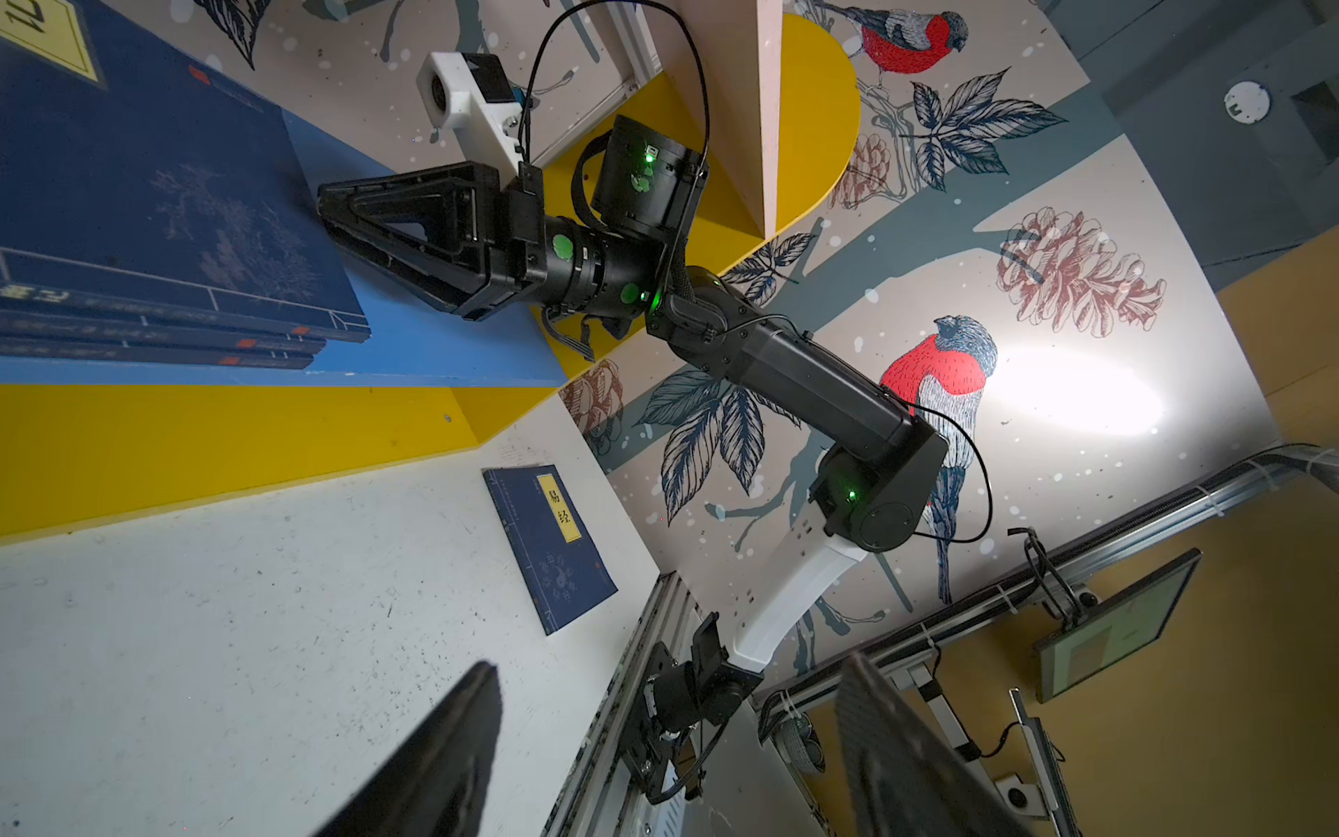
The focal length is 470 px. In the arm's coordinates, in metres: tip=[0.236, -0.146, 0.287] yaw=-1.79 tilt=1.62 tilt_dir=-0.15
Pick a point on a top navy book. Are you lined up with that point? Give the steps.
Top navy book: at (155, 204)
Going straight down, the gripper lands: below the picture
Offset right in the picture ≈ -0.174 m
Offset up in the picture ≈ 0.118 m
Picture right, in the arm's axes = (cos(yaw), sin(yaw)) = (cos(-1.79), sin(-1.79)) = (-0.217, -0.976)
Picture up, in the arm's axes = (-sin(yaw), cos(yaw)) = (0.976, -0.217)
Move = offset right × picture right + offset up × picture up = -0.174 × (-0.217, -0.976) + 0.118 × (0.976, -0.217) = (0.153, 0.144) m
Goal = tip + move = (0.236, -0.146) + (0.153, 0.144) = (0.389, -0.002) m
Distance to move = √(0.153² + 0.144²) = 0.210 m
Lined up (within 0.02 m)? 0.210 ≥ 0.02, so no
